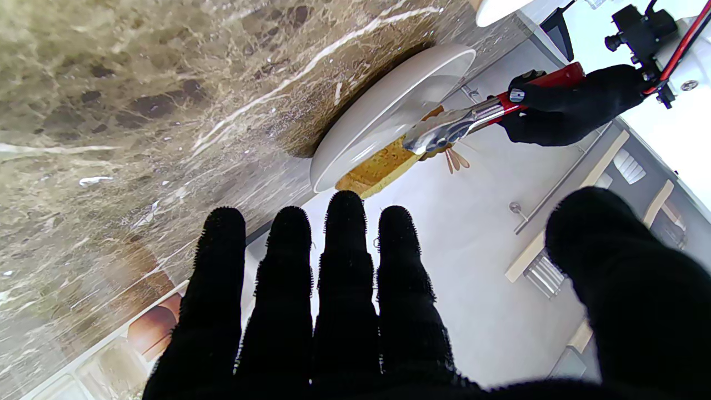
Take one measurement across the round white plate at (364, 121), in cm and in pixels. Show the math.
Actual size ≈ 20.4 cm
Opposite edges: (310, 173), (466, 46)
Apparent size = √((466 - 310)² + (173 - 46)²) = 201 px
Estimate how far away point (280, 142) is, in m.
0.277
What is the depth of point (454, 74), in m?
0.383
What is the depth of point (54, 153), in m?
0.123
